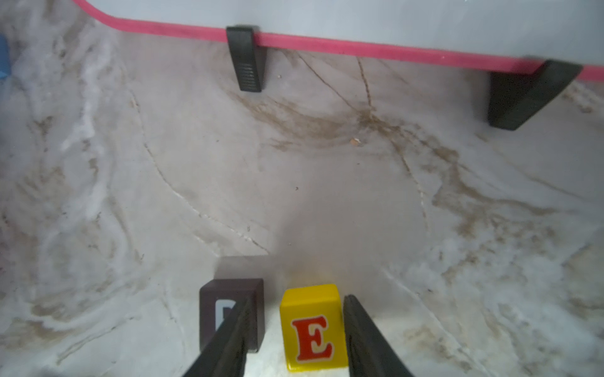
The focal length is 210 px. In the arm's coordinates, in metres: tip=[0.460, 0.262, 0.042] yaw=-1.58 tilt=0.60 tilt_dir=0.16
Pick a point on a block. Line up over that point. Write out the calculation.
Block: at (311, 305)
Spot straight below the gripper: (299, 306)
Error right in the image ≈ 0.006 m
Error up in the image ≈ 0.000 m
Image right, in the arm's axes = (cos(yaw), sin(yaw)) = (cos(-1.58), sin(-1.58)) = (-0.009, -1.000)
Image up, in the arm's axes = (-sin(yaw), cos(yaw)) = (1.000, -0.009)
Move = error right · image right + error up · image up = 0.006 · (-0.009, -1.000) + 0.000 · (1.000, -0.009) = (0.000, -0.006) m
Target = tip + move = (0.460, 0.262) + (0.000, -0.006) = (0.460, 0.256) m
Length of the move = √(0.000² + (-0.006)²) = 0.006 m
Already lined up (within 0.02 m)? 0.006 < 0.02, so yes
